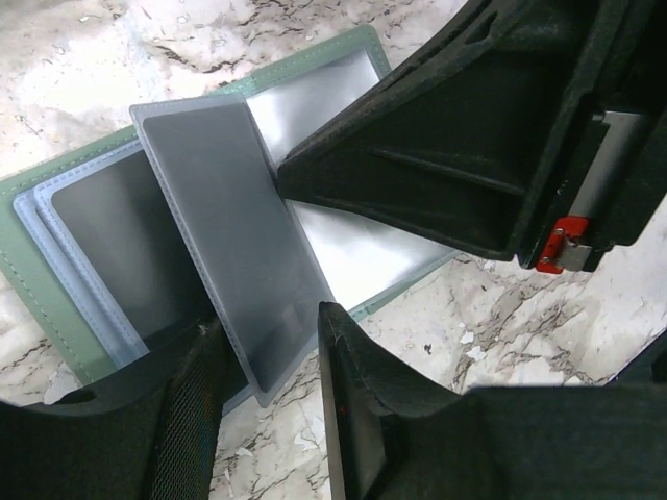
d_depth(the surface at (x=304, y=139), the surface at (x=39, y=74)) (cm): 4.6
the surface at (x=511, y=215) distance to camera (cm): 13.7
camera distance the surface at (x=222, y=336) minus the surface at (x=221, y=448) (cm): -4.2
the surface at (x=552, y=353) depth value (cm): 26.1
